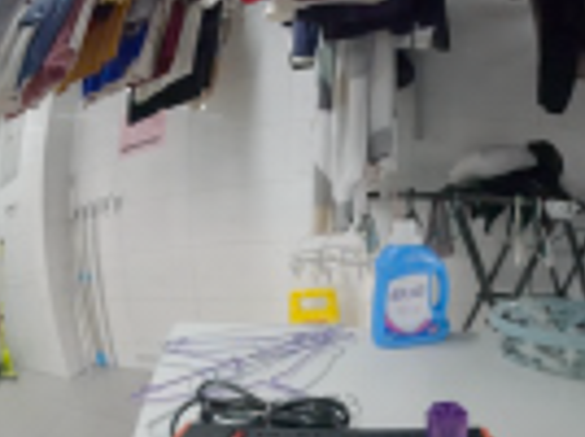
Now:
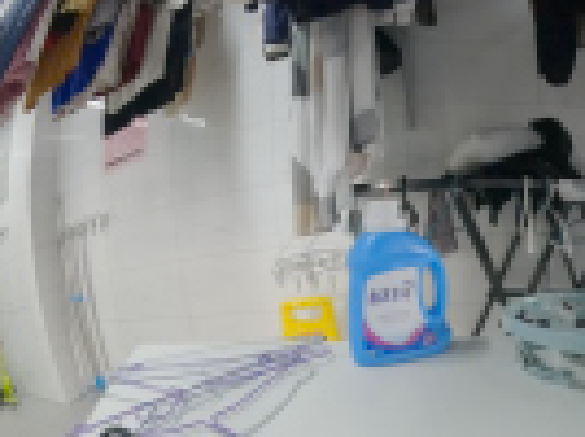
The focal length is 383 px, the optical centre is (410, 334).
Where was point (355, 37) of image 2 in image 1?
[378, 59]
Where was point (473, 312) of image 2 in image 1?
[465, 308]
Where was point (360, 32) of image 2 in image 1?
[382, 55]
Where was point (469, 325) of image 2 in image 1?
[461, 319]
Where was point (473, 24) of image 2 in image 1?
[483, 44]
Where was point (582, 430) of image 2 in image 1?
[544, 398]
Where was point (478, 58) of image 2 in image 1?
[484, 78]
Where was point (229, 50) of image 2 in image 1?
[251, 49]
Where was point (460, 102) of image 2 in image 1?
[464, 119]
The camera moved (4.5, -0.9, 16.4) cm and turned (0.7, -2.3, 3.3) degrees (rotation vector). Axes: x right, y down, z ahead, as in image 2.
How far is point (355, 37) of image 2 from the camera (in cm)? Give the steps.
Match in image 1: (378, 59)
Lens distortion: too large to triangulate
Depth by eye ≈ 82.5 cm
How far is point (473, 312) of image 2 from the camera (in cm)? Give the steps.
Match in image 1: (465, 308)
Lens distortion: small
Corrected for the turn = (465, 308) rotated by (-0.7, 2.3, -3.3) degrees = (479, 309)
Disparity in x = 479 - 473 = 6 px, too small to triangulate
Depth by eye ≈ 173.4 cm
